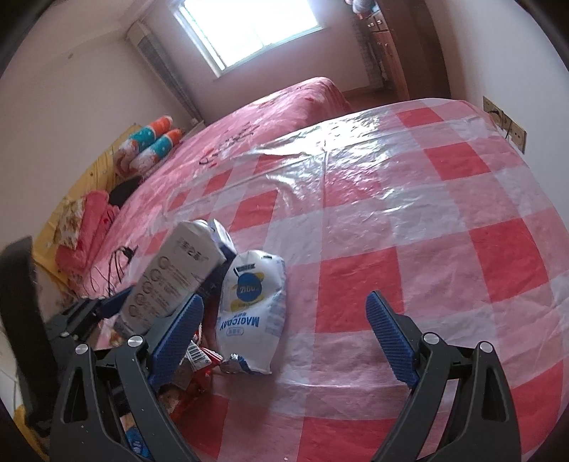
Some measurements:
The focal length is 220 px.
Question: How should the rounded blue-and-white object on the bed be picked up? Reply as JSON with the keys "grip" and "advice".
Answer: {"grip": "gentle, from both sides", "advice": "Close slowly around its middle and lift it clear of the items beside it."}

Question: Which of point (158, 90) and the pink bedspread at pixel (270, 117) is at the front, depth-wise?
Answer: The pink bedspread at pixel (270, 117) is the nearer one.

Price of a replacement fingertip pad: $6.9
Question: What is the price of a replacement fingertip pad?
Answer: $6.9

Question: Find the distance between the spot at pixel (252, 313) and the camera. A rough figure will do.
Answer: 14 centimetres.

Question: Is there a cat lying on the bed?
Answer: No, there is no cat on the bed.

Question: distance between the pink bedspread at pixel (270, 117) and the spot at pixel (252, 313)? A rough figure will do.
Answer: roughly 89 centimetres

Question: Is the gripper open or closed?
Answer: The gripper is open, with its two fingertips apart.

